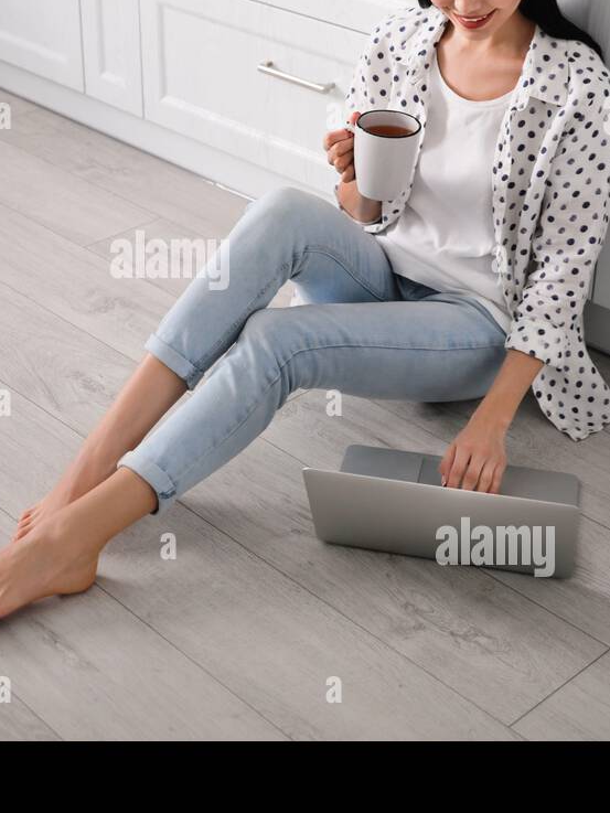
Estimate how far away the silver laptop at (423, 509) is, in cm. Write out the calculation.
Opposite edges: (305, 492), (579, 530)
True span ≈ 33.1 cm
Span in the image = √((579 - 305)² + (530 - 492)²) = 277 px
Focal length ≈ 1390 px
Distance = focal length · true span / span in the image = 1390 · 33.1 / 277 = 166.1 cm
